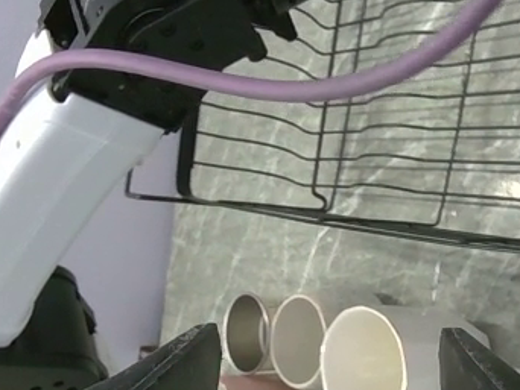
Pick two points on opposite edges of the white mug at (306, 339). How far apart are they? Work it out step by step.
True size ≈ 9.0 cm
Opposite edges: (281, 379), (337, 292)
Apparent size = √((337 - 281)² + (379 - 292)²) = 103 px
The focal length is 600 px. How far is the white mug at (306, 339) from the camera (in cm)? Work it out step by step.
Distance from the camera = focal length · true size / apparent size = 600 · 9.0 / 103 = 52.4 cm
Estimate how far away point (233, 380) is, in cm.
54.2
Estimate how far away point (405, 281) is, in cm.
52.9
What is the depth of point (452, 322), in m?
0.430
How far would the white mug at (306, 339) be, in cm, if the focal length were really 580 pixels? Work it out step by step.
Distance from the camera = focal length · true size / apparent size = 580 · 9.0 / 103 = 50.7 cm
